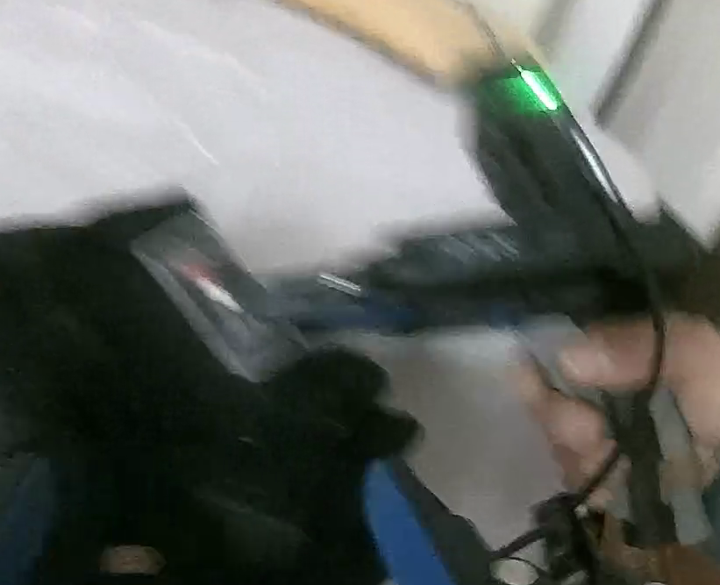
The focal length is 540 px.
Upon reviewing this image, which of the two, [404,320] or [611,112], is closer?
[404,320]

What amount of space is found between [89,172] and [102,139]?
0.131 feet

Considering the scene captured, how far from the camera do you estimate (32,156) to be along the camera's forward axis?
11.15 inches

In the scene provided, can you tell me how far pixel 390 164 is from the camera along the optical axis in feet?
1.408

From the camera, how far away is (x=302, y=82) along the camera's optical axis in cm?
48.9

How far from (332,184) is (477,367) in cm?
15.9

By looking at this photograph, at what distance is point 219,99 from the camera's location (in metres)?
0.409

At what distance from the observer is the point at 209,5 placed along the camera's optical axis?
585 mm

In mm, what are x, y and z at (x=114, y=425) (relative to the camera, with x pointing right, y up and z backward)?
(-85, -47, -172)

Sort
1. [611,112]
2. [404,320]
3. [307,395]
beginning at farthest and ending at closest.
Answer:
[611,112] > [307,395] > [404,320]

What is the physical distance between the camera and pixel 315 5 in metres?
0.718

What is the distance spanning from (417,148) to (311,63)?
16.3cm

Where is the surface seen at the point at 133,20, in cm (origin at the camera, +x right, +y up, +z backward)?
(-21.9, 29.2, -48.4)

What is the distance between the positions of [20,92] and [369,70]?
37.7 cm

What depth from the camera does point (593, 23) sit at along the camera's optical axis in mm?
1868

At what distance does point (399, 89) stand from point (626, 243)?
18.62 inches

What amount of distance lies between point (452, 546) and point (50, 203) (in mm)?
269

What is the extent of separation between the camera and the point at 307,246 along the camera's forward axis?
313mm

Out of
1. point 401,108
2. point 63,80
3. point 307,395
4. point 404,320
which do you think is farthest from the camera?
point 401,108

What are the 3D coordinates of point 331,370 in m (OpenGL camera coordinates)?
(-0.012, -0.033, -0.230)

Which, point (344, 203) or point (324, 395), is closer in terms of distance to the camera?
point (324, 395)

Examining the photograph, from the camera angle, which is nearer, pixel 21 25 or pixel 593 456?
pixel 593 456

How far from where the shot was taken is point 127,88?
1.243ft
